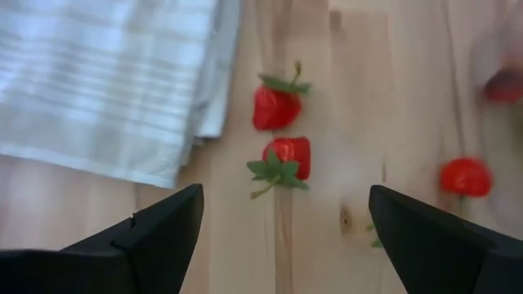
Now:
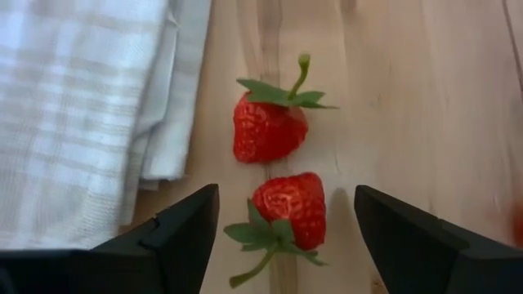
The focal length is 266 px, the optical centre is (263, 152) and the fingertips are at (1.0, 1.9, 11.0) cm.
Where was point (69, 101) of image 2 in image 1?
[150, 86]
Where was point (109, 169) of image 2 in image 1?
[176, 129]
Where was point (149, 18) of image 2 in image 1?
[201, 34]
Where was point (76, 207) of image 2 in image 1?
[154, 152]
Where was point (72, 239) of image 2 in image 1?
[151, 172]
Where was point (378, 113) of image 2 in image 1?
[352, 99]
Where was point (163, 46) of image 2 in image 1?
[210, 52]
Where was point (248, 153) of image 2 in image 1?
[262, 124]
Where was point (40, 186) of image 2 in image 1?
[132, 139]
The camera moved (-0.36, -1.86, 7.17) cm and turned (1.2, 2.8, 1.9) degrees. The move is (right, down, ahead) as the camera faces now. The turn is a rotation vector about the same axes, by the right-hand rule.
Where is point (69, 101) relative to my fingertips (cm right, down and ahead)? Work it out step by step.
Same point in image 1: (150, 86)
Lens distortion: small
With the camera's turn undone = (150, 86) rotated by (-1.2, -2.8, -1.9) degrees = (133, 95)
Parallax in x = 133 - 69 = 64 px
Pixels from centre = 133 - 263 = -130 px
Depth = (focal length * move right - pixels from centre * move ahead) / parallax = (266 * (-0.36) - (-130) * 7.17) / 64 = (-95.76 - (-932.1)) / 64 = 836.34 / 64 = 13.1 cm
Right of the camera = (x - centre x) * depth / focal length = (69 - 263) * 13.1 / 266 = -9.6 cm
Down from the camera = (y - centre y) * depth / focal length = (101 - 152) * 13.1 / 266 = -2.5 cm
From the fingertips = (right, down, depth) - fingertips = (-9.6, -2.5, 13.1) - (1.0, 1.9, 11.0) = (-10.6, -4.4, 2.1) cm
Between the fingers? no
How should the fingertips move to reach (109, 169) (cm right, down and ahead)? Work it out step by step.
Same point in image 1: (176, 129)
Lens distortion: small
With the camera's turn undone = (176, 129) rotated by (-1.2, -2.8, -1.9) degrees = (161, 137)
Parallax in x = 161 - 109 = 52 px
Pixels from centre = 161 - 263 = -102 px
Depth = (focal length * move right - pixels from centre * move ahead) / parallax = (266 * (-0.36) - (-102) * 7.17) / 52 = (-95.76 - (-731.34)) / 52 = 635.58 / 52 = 12.2 cm
Right of the camera = (x - centre x) * depth / focal length = (109 - 263) * 12.2 / 266 = -7.1 cm
Down from the camera = (y - centre y) * depth / focal length = (169 - 152) * 12.2 / 266 = 0.8 cm
From the fingertips = (right, down, depth) - fingertips = (-7.1, 0.8, 12.2) - (1.0, 1.9, 11.0) = (-8.1, -1.1, 1.2) cm
Between the fingers? no
